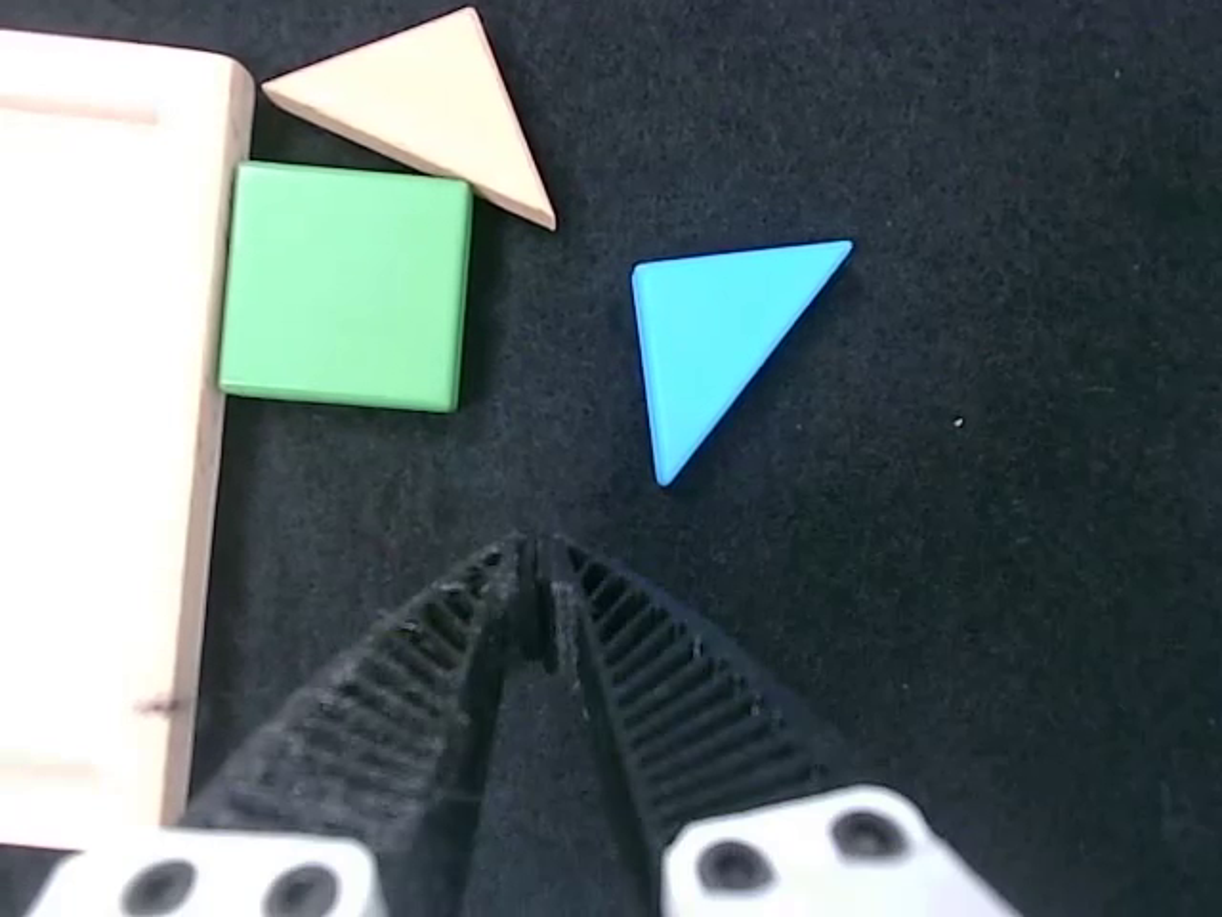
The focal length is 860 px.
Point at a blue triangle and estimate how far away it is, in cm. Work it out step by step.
Position in the image: (726, 344)
Edges: (634, 269), (759, 366)
Size in pixels = √((759 - 634)² + (366 - 269)²) = 158 px
Real size ≈ 2.5 cm
Distance = focal length · real size / size in pixels = 860 · 2.5 / 158 = 13.6 cm
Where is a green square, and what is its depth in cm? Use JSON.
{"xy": [344, 287], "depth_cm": 13.5}
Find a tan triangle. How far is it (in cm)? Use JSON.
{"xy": [424, 107], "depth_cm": 13.7}
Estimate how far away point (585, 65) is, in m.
0.14
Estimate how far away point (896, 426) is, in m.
0.14
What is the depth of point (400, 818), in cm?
8.0
